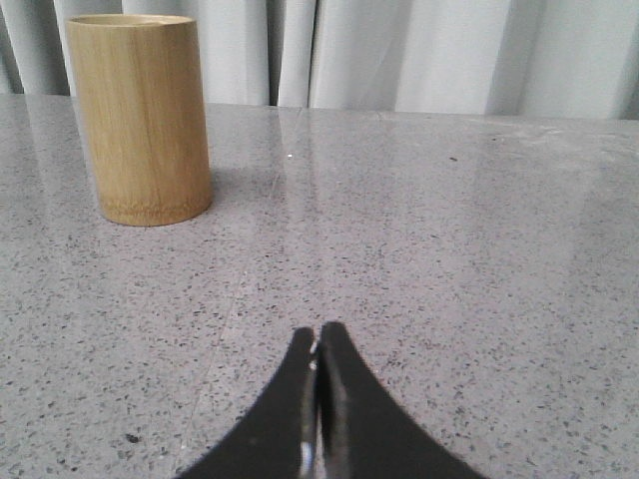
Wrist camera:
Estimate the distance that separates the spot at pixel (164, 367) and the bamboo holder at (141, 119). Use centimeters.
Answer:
15.0 centimeters or so.
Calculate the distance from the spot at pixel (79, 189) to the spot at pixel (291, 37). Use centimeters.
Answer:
Around 35.2 centimeters, point to point.
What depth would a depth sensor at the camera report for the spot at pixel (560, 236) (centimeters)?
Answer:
The camera is 34.7 centimeters from the spot at pixel (560, 236).
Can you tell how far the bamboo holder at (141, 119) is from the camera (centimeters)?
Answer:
Approximately 29.2 centimeters.
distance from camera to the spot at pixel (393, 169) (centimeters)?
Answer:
Roughly 45.9 centimeters from the viewpoint.
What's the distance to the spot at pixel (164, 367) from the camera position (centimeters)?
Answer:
Around 21.9 centimeters.
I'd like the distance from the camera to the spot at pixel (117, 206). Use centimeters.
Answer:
Roughly 32.9 centimeters.
